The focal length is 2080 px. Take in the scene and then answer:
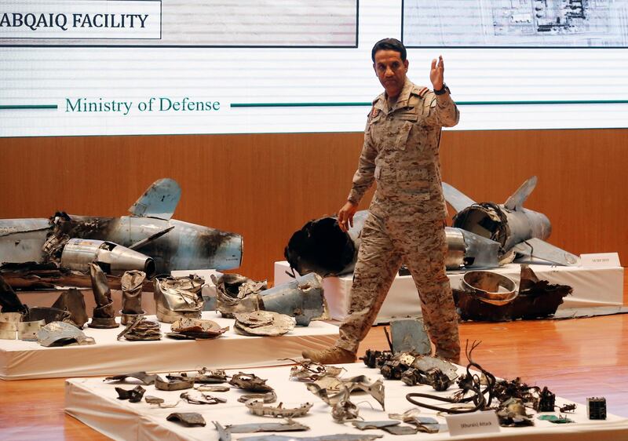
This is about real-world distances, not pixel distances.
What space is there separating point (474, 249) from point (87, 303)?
3341 mm

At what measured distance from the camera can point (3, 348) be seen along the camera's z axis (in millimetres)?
11193

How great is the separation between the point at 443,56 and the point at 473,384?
9.14 meters

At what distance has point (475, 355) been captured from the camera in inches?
500

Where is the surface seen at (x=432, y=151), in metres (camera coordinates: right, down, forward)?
(0.64, -0.37, 11.12)

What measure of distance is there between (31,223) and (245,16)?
3.71m

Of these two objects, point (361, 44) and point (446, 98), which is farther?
point (361, 44)

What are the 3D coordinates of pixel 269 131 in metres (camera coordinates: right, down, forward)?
(-0.38, -0.76, 17.71)

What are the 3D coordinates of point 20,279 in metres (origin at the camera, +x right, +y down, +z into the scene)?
(-1.91, 0.39, 13.54)

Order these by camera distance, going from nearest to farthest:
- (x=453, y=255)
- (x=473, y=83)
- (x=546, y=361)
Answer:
(x=546, y=361), (x=453, y=255), (x=473, y=83)

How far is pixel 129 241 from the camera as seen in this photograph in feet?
48.2

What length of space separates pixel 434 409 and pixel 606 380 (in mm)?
2870

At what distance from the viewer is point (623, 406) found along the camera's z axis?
10.4 m

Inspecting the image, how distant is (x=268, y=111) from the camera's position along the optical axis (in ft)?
57.9

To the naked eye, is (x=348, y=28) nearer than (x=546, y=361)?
No

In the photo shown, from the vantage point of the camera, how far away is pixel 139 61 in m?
16.9

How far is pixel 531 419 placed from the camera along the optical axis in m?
8.69

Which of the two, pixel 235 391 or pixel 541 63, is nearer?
pixel 235 391

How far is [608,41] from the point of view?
1964 centimetres

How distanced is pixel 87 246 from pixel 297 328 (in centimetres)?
196

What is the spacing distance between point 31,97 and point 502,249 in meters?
3.92

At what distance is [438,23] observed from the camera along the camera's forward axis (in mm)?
18508

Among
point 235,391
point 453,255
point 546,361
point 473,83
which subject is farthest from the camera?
point 473,83
